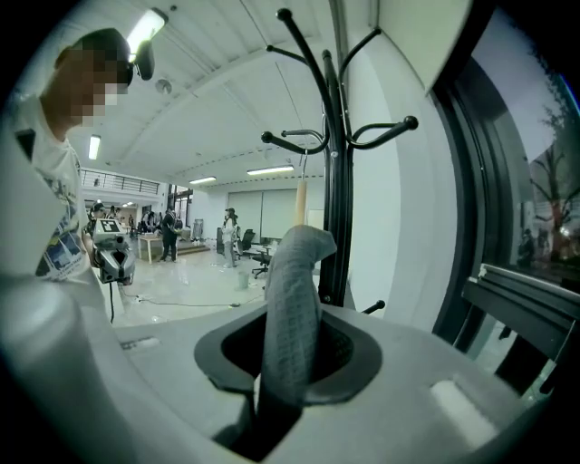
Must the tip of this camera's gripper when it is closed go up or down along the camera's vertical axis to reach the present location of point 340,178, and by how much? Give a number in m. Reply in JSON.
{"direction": "up", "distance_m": 0.137}

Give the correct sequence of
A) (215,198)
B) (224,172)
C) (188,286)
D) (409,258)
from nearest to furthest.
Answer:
(409,258) → (188,286) → (224,172) → (215,198)

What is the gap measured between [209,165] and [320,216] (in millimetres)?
3405

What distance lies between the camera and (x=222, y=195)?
4584 millimetres

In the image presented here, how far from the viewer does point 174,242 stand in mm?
3184

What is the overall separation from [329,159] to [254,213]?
4519mm

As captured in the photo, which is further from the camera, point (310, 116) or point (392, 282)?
point (310, 116)

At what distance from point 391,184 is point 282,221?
13.131 feet

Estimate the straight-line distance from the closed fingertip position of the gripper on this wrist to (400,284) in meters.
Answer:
0.393

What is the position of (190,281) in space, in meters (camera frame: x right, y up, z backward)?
(-2.010, -1.004, -2.284)

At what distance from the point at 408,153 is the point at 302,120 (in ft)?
7.089

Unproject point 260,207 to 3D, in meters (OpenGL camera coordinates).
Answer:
(-1.027, 0.800, -4.441)

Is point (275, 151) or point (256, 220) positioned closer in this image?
point (275, 151)

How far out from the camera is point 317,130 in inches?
79.74

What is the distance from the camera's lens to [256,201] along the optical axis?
4.448 m

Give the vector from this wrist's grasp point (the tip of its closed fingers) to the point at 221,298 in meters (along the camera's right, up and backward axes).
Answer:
(-1.107, -1.023, -1.810)

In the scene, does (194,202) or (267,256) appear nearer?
(267,256)

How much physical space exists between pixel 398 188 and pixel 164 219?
4579 millimetres

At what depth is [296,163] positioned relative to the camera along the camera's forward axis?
10.648 ft

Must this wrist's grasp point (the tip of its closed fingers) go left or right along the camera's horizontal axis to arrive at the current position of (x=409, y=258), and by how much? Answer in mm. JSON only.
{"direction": "right", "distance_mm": 330}

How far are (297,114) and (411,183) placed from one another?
84.30 inches

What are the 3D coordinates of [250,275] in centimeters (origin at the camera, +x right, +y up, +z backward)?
(-93.0, -101.9, -295.9)

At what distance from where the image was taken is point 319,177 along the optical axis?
3830 mm

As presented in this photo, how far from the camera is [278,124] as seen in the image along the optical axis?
6.331ft

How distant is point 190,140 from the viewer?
6.775 feet

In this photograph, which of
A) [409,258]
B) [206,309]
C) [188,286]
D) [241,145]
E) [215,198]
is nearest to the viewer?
[409,258]

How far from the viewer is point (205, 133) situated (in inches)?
77.76
